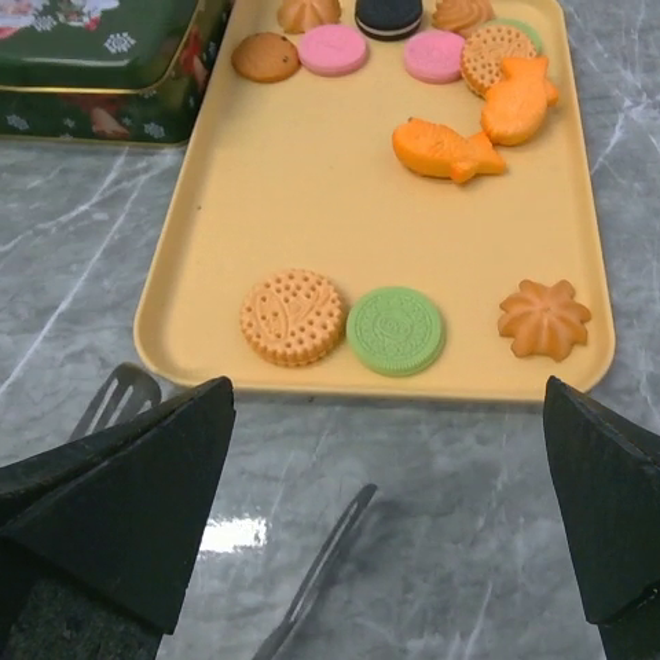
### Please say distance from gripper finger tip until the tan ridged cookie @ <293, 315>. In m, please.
about 0.113 m

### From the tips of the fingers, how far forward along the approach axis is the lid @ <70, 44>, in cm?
about 20.0 cm

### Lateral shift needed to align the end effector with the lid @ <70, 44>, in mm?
left by 165 mm

